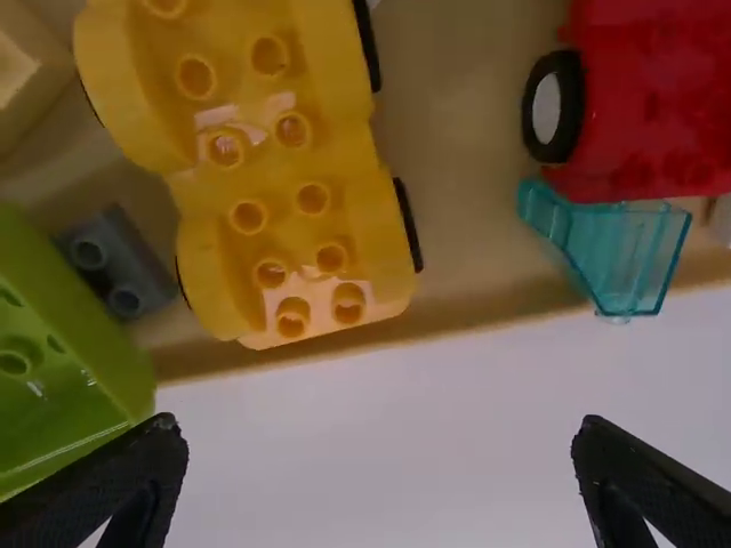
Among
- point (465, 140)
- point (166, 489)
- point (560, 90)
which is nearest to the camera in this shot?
point (166, 489)

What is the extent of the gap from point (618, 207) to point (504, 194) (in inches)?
1.32

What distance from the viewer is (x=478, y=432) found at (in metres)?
0.18

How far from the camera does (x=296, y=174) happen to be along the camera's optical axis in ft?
0.35

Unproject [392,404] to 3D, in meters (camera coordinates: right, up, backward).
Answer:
(0.006, -0.048, -0.168)

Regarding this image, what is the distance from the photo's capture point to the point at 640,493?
0.236 ft

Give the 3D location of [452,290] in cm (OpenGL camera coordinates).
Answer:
(2.6, -0.4, -15.0)

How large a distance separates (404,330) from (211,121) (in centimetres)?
8.6

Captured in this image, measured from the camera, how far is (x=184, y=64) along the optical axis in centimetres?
9.6

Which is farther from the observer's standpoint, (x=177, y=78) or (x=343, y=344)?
(x=343, y=344)

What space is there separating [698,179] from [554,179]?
3.5 cm

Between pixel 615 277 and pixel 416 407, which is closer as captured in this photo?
pixel 615 277

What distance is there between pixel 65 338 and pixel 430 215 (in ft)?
0.34

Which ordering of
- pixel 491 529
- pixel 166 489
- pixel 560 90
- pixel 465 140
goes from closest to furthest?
pixel 166 489, pixel 560 90, pixel 465 140, pixel 491 529

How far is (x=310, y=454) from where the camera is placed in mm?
176

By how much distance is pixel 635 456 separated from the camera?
0.07 m

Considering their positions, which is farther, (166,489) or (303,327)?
(303,327)

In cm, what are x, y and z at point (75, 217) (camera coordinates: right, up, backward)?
(-8.9, 1.8, -13.1)

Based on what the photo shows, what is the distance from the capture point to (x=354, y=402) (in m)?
0.17

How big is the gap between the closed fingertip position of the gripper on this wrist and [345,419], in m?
0.08

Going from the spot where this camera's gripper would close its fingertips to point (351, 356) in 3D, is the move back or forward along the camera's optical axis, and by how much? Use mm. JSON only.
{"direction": "forward", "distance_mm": 51}

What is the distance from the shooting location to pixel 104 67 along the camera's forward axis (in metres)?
0.09

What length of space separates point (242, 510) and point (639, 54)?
20.7 centimetres

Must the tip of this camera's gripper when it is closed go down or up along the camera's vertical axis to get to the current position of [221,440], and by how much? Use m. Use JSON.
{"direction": "down", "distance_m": 0.027}

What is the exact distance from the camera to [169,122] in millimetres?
96

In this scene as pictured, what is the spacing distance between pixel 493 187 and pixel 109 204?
0.376 feet

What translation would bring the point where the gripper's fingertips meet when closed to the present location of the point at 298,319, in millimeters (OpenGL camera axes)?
(-22, 23, -33)
